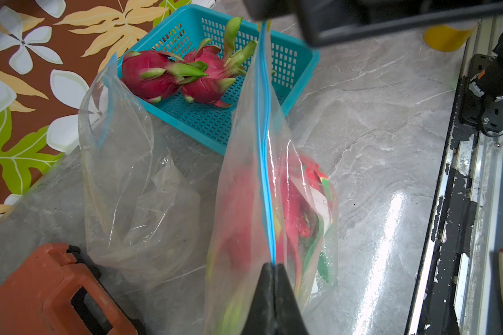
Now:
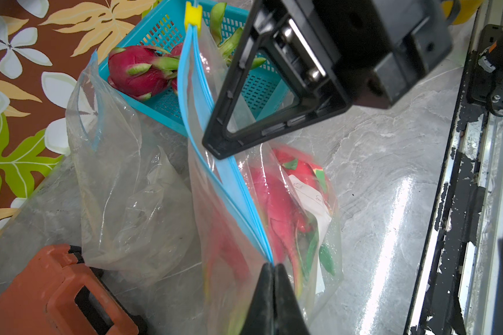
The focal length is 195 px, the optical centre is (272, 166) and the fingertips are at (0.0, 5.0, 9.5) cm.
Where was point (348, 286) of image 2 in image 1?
[350, 293]
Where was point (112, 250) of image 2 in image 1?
[122, 249]
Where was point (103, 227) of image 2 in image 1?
[114, 225]
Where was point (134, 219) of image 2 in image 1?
[143, 219]
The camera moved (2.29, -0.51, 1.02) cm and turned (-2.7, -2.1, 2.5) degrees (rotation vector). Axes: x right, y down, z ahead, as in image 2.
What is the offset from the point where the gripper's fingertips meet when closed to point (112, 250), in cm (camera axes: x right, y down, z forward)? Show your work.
Match in image 1: (122, 249)
Lens distortion: small
Corrected for the turn = (122, 249) rotated by (2.7, 2.1, -2.5) degrees = (139, 242)
Parallax in x = 139 - 112 = 27 px
Pixels from centre = 139 - 272 = -133 px
Depth = (focal length * move right - pixels from centre * move ahead) / parallax = (195 * 2.29 - (-133) * 1.02) / 27 = (446.55 - (-135.66)) / 27 = 582.21 / 27 = 21.6 cm
Right of the camera ≈ -17.7 cm
Down from the camera ≈ 8.8 cm
From the fingertips = (right, down, depth) - fingertips = (-17.7, 8.8, 21.6) - (0.0, 5.0, 9.5) = (-17.7, 3.8, 12.1) cm
If I closed now, would that point be between the fingertips? no
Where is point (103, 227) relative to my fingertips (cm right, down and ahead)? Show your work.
Match in image 1: (114, 225)
Lens distortion: small
Corrected for the turn = (114, 225) rotated by (2.7, 2.1, -2.5) degrees = (130, 220)
Parallax in x = 130 - 103 = 27 px
Pixels from centre = 130 - 272 = -142 px
Depth = (focal length * move right - pixels from centre * move ahead) / parallax = (195 * 2.29 - (-142) * 1.02) / 27 = (446.55 - (-144.84)) / 27 = 591.39 / 27 = 21.9 cm
Right of the camera ≈ -19.0 cm
Down from the camera ≈ 6.4 cm
From the fingertips = (right, down, depth) - fingertips = (-19.0, 6.4, 21.9) - (0.0, 5.0, 9.5) = (-19.0, 1.4, 12.4) cm
If I closed now, would that point be between the fingertips? no
